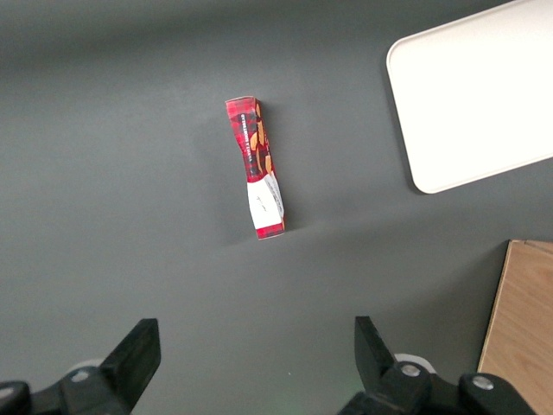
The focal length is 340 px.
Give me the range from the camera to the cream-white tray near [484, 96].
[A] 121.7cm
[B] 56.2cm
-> B
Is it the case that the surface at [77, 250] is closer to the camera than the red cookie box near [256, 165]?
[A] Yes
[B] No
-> B
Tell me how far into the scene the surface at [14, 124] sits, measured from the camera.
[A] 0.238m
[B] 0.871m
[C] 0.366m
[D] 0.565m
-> D
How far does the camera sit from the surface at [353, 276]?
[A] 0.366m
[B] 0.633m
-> B
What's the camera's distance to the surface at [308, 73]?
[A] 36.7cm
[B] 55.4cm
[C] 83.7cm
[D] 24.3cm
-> B
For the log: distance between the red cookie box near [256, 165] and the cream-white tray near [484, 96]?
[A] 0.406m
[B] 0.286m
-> A
